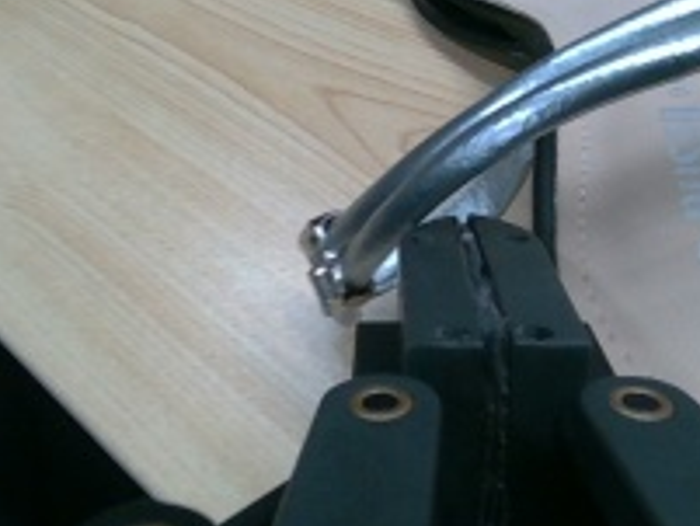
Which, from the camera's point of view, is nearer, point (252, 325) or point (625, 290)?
point (625, 290)

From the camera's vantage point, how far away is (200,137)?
0.20 m

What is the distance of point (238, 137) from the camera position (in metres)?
0.20

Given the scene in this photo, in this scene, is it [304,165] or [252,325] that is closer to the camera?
[252,325]

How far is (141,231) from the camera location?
0.619 ft

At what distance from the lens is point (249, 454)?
0.494 ft

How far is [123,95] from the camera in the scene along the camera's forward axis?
0.22m

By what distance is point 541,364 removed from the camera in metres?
0.07

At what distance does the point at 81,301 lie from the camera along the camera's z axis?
0.18 m

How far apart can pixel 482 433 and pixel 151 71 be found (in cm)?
18.1

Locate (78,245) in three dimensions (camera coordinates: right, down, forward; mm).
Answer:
(-66, -4, 190)

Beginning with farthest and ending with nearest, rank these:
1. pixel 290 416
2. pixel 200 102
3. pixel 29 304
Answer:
1. pixel 200 102
2. pixel 29 304
3. pixel 290 416

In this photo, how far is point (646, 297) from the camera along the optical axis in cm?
10.7

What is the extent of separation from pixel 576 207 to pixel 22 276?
13.2 centimetres

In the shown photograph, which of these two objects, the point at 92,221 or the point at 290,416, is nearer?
the point at 290,416

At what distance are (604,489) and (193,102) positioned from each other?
0.579 ft

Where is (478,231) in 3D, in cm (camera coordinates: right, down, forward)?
(1.8, -0.4, 10.1)

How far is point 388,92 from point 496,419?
141mm

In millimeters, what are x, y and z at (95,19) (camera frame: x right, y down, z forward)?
(-81, -78, 245)

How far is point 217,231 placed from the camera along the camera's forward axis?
0.18 meters

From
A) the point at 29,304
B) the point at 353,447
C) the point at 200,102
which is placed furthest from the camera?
the point at 200,102

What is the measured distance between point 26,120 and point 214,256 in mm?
83

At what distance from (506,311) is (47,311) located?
132 mm
